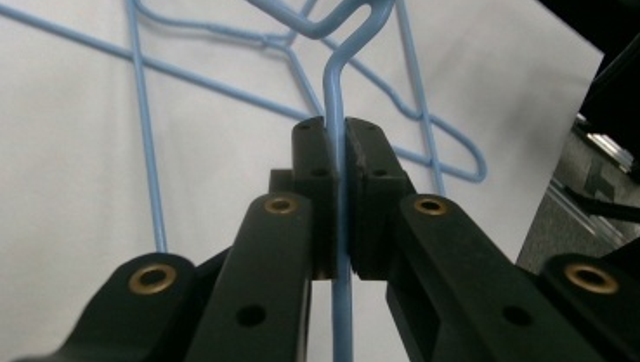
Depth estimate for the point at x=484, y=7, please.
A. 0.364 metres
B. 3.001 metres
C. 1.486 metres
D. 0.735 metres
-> A.
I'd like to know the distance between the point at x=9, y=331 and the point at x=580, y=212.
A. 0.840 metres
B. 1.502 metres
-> B.
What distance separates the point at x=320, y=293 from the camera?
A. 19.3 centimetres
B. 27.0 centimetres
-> A.
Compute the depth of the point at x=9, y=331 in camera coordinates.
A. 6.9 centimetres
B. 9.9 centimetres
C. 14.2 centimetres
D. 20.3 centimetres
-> C.
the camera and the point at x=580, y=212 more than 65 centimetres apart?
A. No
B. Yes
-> B.
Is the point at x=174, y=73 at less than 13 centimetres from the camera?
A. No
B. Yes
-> A.
